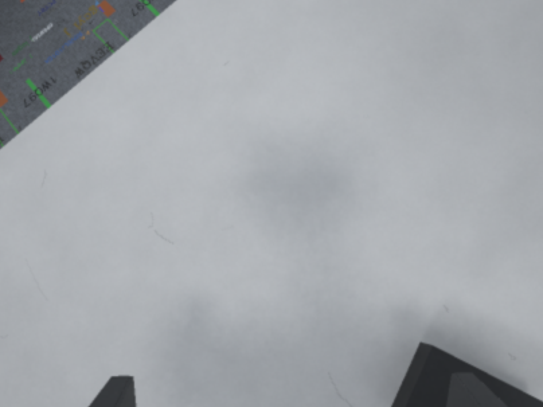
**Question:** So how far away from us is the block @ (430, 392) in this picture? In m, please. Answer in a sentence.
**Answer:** The block @ (430, 392) sits about 0.135 m away.

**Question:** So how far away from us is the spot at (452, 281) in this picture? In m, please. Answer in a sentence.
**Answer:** The spot at (452, 281) sits about 0.162 m away.

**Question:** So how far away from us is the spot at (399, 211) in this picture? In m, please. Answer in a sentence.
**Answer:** The spot at (399, 211) sits about 0.173 m away.

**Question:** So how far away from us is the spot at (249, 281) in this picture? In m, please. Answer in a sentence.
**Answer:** The spot at (249, 281) sits about 0.173 m away.

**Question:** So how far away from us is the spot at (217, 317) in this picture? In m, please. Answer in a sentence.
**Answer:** The spot at (217, 317) sits about 0.170 m away.

